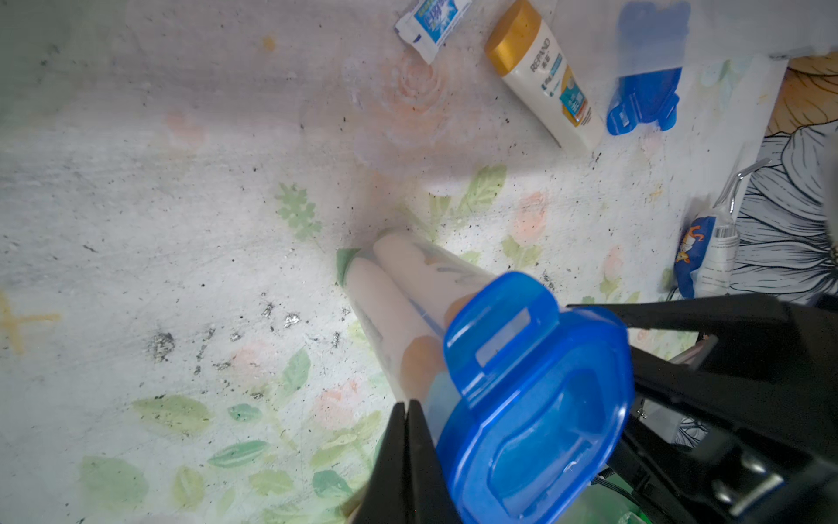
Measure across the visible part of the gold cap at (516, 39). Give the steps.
True size ≈ 2.7 cm
Edges: (496, 25), (528, 48)
Size in the image = √((528 - 496)² + (48 - 25)²) = 39 px
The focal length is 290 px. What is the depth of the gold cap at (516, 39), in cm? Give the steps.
Depth = focal length × true size / size in the image = 290 × 2.7 / 39 = 20.1 cm
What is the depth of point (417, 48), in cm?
18.1
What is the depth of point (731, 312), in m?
0.123
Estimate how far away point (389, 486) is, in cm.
6.3
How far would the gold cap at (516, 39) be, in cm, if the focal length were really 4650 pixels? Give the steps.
Depth = focal length × true size / size in the image = 4650 × 2.7 / 39 = 321.9 cm
